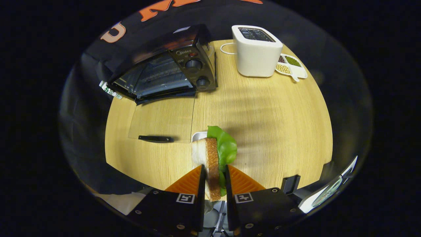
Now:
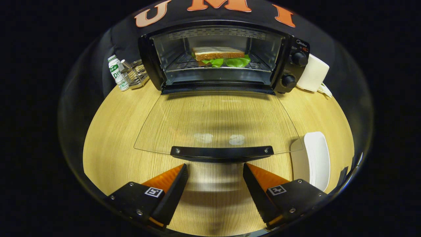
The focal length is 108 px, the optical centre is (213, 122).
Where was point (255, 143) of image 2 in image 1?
[176, 132]
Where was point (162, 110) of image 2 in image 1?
[140, 113]
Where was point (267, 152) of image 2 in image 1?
[166, 140]
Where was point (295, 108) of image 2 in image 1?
[223, 101]
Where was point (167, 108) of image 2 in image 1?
[142, 112]
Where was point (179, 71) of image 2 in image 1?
[141, 90]
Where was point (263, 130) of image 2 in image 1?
[183, 124]
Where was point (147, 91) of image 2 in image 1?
hidden
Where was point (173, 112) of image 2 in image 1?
[144, 114]
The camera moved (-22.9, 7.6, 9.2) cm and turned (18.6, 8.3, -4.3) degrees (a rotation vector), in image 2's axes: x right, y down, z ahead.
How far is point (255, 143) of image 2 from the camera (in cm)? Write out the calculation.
Same point in image 1: (176, 132)
Lens distortion: too large to triangulate
Estimated depth ≈ 17.2 cm
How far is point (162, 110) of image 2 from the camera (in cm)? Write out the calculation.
Same point in image 1: (140, 113)
Lens distortion: too large to triangulate
Estimated depth ≈ 21.7 cm
